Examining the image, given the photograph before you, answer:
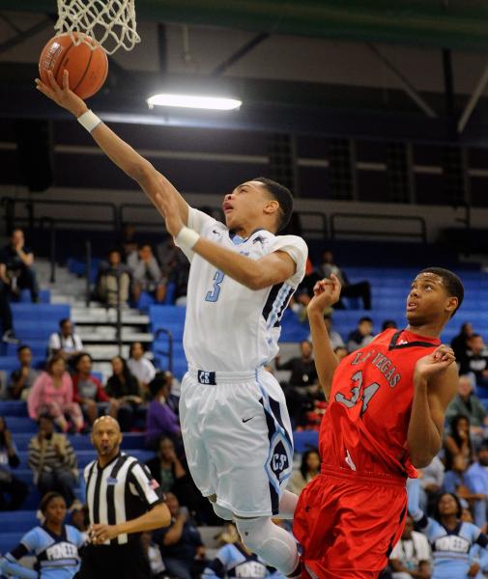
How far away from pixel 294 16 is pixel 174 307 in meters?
6.51

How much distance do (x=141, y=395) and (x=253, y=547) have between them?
33.3 feet

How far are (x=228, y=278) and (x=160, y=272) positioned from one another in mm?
14736

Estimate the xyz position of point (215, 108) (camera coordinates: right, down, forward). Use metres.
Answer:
(-0.42, -2.72, 17.05)

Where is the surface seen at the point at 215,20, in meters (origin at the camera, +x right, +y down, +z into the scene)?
(-0.37, -3.43, 14.48)

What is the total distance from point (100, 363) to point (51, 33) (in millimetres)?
7195

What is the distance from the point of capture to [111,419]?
9.09 metres

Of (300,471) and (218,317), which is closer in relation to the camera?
(218,317)

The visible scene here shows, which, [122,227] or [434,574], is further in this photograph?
[122,227]

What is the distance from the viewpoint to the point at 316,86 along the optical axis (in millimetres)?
27297

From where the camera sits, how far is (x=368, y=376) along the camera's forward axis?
624 centimetres

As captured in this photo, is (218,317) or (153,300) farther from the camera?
(153,300)

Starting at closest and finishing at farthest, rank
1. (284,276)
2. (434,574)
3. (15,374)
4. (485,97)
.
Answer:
(284,276)
(434,574)
(15,374)
(485,97)

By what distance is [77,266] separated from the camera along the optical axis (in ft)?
71.2

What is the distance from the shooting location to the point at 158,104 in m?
16.7

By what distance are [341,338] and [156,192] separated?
47.5ft

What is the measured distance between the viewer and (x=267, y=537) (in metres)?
6.06

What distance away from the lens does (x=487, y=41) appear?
15688 millimetres

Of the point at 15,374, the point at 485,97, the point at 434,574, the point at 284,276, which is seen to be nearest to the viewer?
the point at 284,276

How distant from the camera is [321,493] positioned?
245 inches

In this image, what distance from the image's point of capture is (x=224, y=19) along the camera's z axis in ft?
47.5

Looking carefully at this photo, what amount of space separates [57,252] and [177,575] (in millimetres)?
10901

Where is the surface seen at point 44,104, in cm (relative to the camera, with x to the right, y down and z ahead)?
(-290, -269, 1653)
